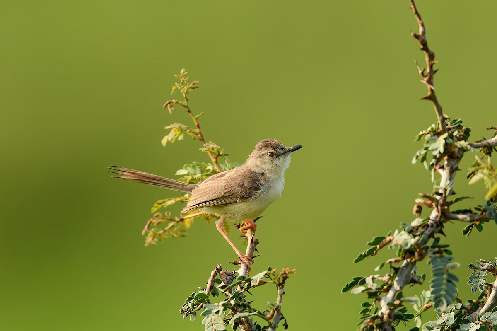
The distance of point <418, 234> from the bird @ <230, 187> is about 0.19 m.
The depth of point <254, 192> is 0.43 m.
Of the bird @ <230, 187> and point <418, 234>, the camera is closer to point <418, 234>.
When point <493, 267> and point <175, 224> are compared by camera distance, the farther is point <175, 224>.
